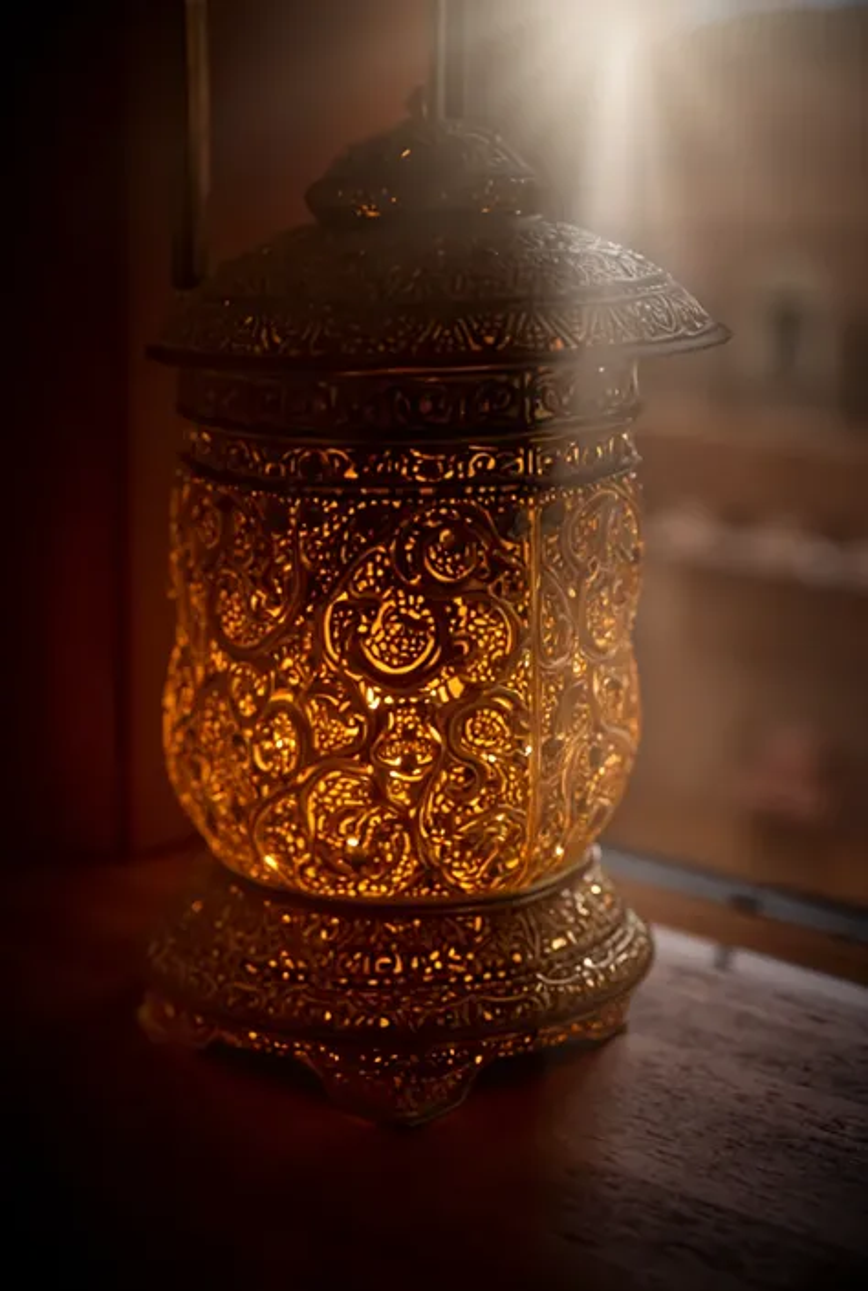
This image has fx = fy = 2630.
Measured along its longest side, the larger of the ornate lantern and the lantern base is the ornate lantern.
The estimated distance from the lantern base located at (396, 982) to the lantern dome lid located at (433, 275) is 18.5 centimeters.
